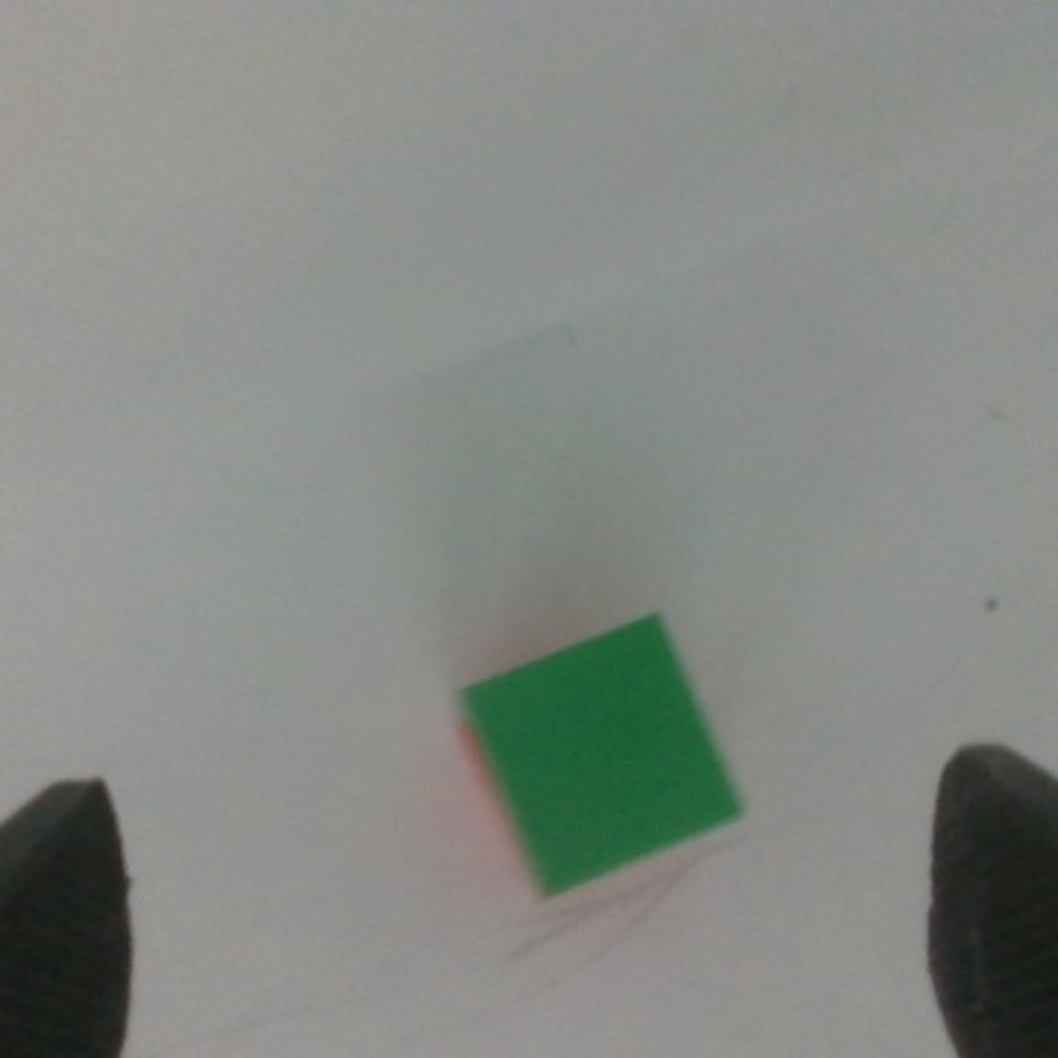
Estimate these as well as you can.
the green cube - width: 4.7 cm
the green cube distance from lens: 28.5 cm
